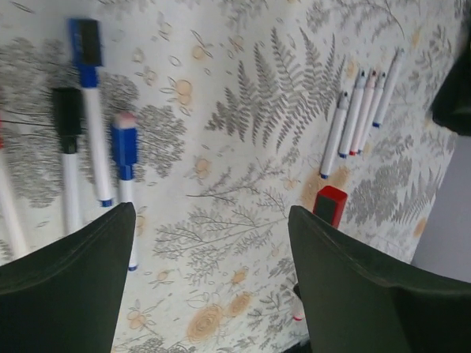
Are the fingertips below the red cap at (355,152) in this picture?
Yes.
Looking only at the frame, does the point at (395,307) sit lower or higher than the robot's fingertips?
Lower.
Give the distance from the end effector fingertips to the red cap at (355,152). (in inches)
10.2 inches.
